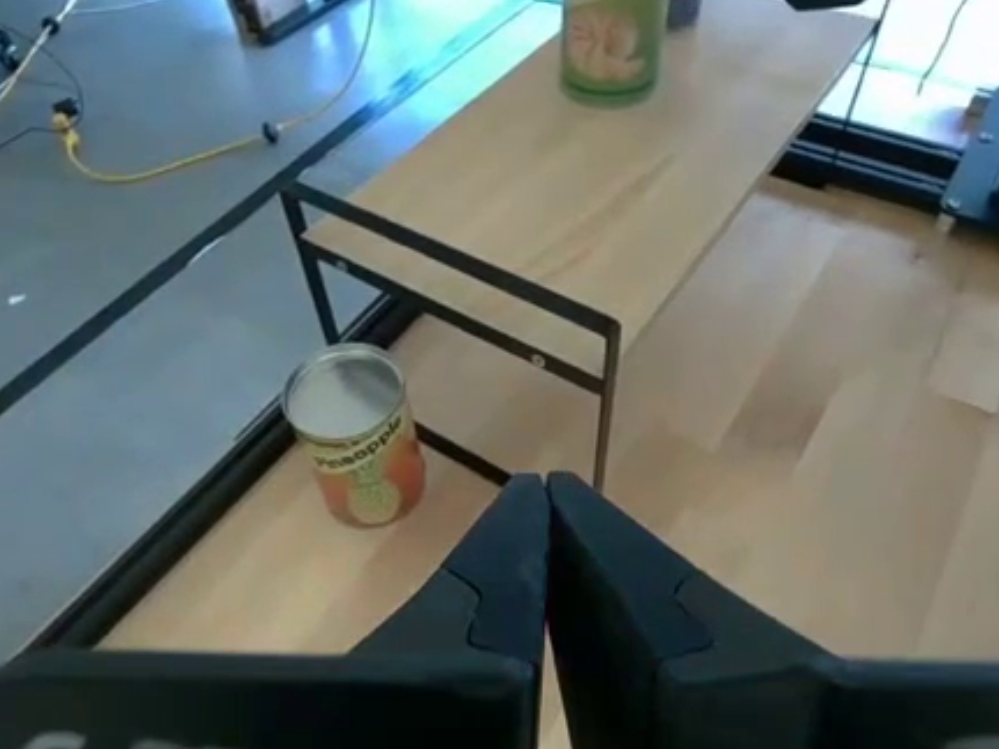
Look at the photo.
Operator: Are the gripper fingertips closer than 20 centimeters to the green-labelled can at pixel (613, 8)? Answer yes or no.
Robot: No.
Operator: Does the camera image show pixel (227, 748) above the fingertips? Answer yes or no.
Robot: No.
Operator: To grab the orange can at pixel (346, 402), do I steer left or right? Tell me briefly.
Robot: left
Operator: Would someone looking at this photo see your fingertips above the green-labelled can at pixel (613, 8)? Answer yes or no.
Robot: No.
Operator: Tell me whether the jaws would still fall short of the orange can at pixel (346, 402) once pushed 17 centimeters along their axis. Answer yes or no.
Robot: Yes.
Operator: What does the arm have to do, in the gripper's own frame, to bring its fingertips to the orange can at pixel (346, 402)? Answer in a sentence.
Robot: You'd move 7.8 centimeters left, 10.1 centimeters down and 28.7 centimeters forward.
